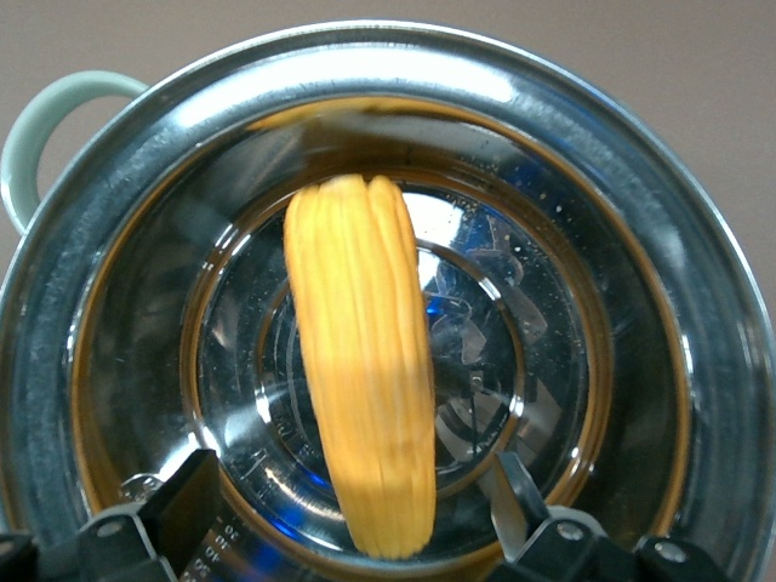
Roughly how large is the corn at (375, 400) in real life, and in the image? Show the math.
Real span ~ 14.4 cm
Endpoints: (337, 177), (402, 557)
Span in pixels = sqrt((402 - 337)**2 + (557 - 177)**2) = 386 px
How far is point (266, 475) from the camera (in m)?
0.22
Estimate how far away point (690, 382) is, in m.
0.14
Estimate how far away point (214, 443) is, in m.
0.22
